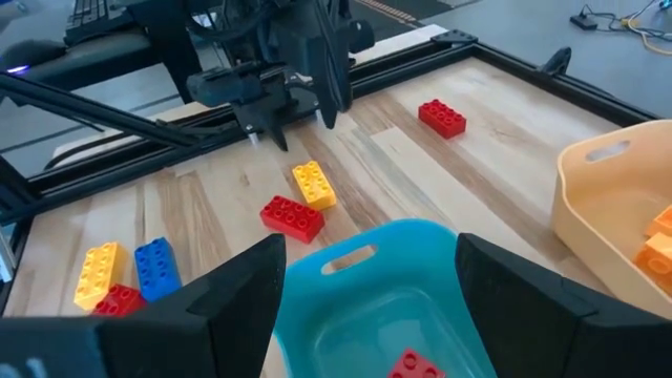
1. If some code reports x(the yellow block at (103, 266)) < x(the red block at (288, 216)) for this photo, which way across the image, left or right, does its x-axis run?
Options: left | right
right
2. Is a leftward move in the image the correct choice for getting from the yellow block at (103, 266) to the red block at (288, 216)?
Options: no | yes
no
3. When the blue block at (160, 281) is dragged toward the photo's centre, which side of it trails, right or left?
Options: right | left
left
4. Sweeping your gaze down the frame from its upper edge, which would you notice first, the blue block at (160, 281) or the red block at (288, 216)?
Options: the red block | the blue block
the red block
